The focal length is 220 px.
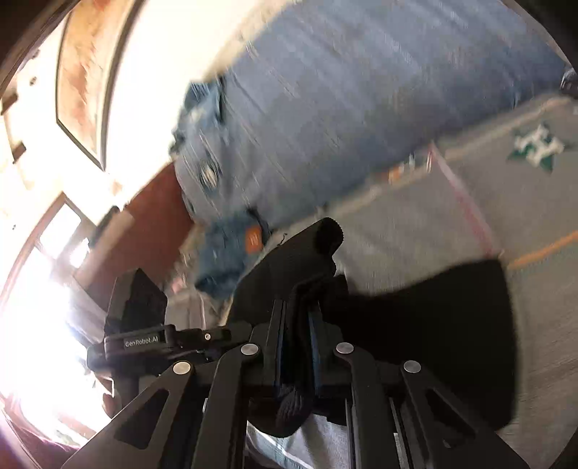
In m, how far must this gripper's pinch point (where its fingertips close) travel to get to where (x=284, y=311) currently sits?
0.025

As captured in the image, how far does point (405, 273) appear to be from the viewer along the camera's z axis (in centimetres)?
19.7

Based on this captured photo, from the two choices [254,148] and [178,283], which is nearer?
[254,148]

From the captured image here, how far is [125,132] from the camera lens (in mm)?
1000

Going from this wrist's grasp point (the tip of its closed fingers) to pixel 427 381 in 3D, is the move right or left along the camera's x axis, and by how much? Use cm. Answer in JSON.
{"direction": "right", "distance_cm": 4.5}

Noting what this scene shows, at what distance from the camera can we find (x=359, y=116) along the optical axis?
14.22 inches

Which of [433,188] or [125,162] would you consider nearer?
[433,188]

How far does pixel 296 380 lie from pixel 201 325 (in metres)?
0.532

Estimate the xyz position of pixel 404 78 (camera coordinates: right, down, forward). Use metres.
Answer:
(0.196, -0.301, 0.270)

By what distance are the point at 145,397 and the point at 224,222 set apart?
25.63 inches

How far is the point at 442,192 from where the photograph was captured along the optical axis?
0.709ft

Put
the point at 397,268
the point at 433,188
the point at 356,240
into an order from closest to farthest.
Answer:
the point at 397,268
the point at 433,188
the point at 356,240

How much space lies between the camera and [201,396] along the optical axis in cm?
6.3

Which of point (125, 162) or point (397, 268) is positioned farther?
point (125, 162)

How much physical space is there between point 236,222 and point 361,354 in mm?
613

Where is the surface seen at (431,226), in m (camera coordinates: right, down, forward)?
(0.147, -0.023, 0.203)

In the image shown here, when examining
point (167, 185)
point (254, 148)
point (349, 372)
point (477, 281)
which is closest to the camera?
point (349, 372)

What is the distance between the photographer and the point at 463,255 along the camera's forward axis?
0.153 metres

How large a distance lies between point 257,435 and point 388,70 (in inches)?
24.09

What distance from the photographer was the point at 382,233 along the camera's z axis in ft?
0.863

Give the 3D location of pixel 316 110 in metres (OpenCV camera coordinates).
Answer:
(0.048, -0.284, 0.395)

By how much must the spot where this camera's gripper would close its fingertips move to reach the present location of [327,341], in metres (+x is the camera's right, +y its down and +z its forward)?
(0.013, 0.002, -0.044)

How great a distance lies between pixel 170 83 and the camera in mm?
705

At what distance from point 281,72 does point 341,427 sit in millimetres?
600

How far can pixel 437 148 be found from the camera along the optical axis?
0.928 feet

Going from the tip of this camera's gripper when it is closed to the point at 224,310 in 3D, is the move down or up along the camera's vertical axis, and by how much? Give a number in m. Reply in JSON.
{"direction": "down", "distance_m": 0.128}

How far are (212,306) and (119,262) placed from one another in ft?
1.537
